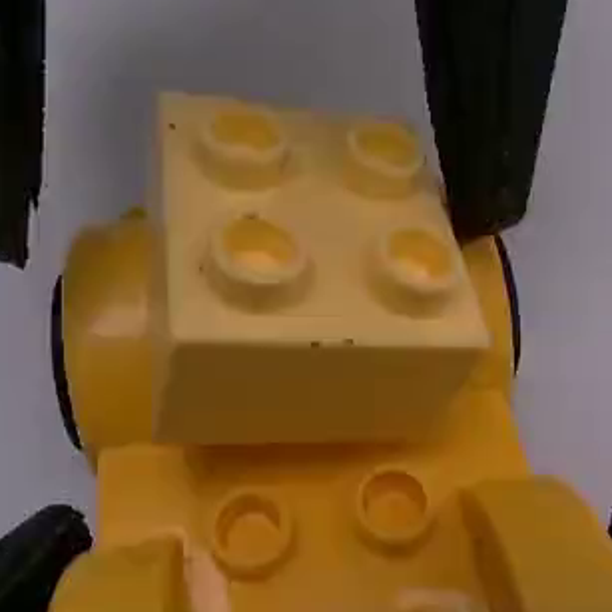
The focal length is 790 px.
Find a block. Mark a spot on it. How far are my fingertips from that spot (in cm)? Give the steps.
Where the fingertips would meet: pixel (351, 547), depth ≈ 9.5 cm
Block: pixel (313, 309), depth ≈ 7.8 cm
Forward = object depth - fingertip depth = 7.8 - 9.5 = -1.7 cm
Right of the fingertips ≈ -0.4 cm
Down from the fingertips ≈ -3.0 cm
Distance = sqrt(forward^2 + right^2 + down^2) = sqrt((-1.7)^2 + (-0.4)^2 + (-3.0)^2) = 3.5 cm
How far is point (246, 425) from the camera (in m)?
0.084
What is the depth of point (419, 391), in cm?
8.5
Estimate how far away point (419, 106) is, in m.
0.168
